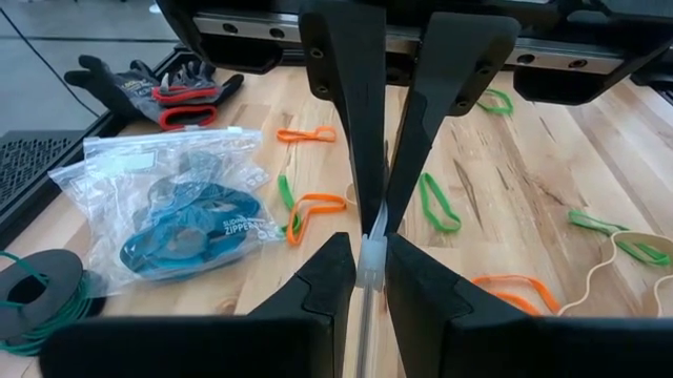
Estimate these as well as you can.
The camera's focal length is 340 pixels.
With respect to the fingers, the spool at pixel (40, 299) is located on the left.
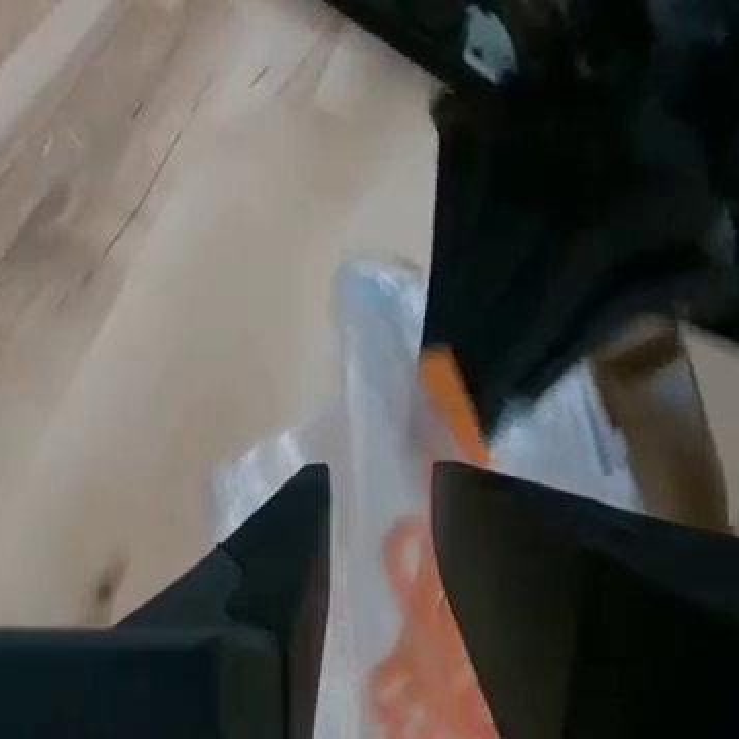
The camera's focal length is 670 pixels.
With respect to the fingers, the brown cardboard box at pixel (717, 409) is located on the right.
